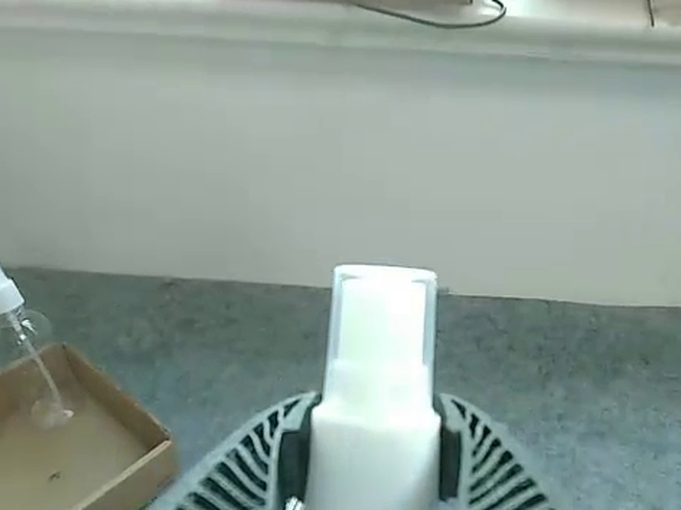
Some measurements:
Question: Of point (222, 271) and point (670, 188), is the latter farther from the camera? (yes/no)
Answer: No.

Question: Of point (638, 245) and point (362, 458), is the latter farther from the camera? (yes/no)
Answer: No.

Question: does point (81, 29) exceed 0.7 metres in distance from the camera
(yes/no)
Answer: No.

Question: How far off is point (74, 9) from whoever took this picture, in meters? Use a full sentence.
Answer: The distance between the camera and point (74, 9) comes out to 0.452 metres.

Question: does the camera sit more than 1 metre from point (78, 434)
(yes/no)
Answer: No.

Question: If you stretched a string from point (670, 188) straight to point (222, 271), how long would it be, in meters? Use a full sentence.
Answer: Going straight from point (670, 188) to point (222, 271) covers 0.399 metres.

